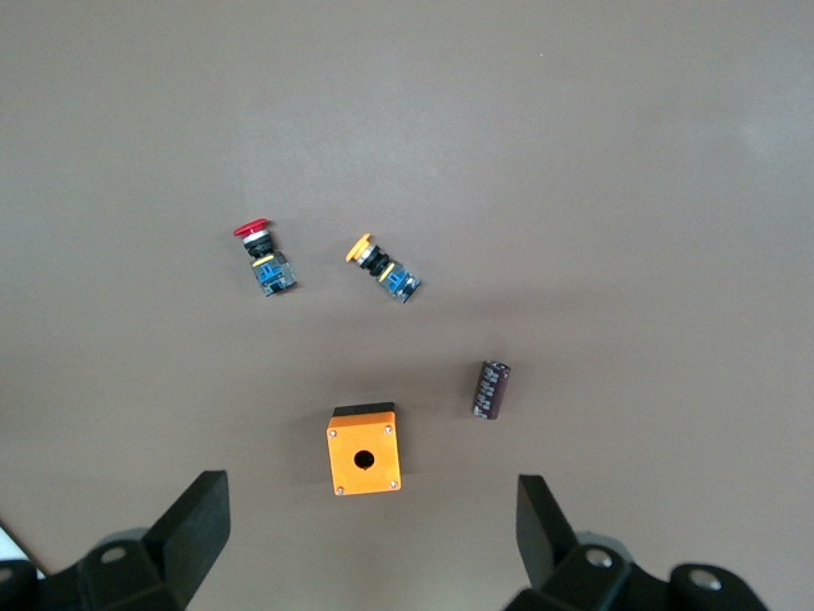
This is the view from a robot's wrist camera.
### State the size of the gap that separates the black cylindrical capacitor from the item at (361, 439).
3.6 in

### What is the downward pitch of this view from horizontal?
81°

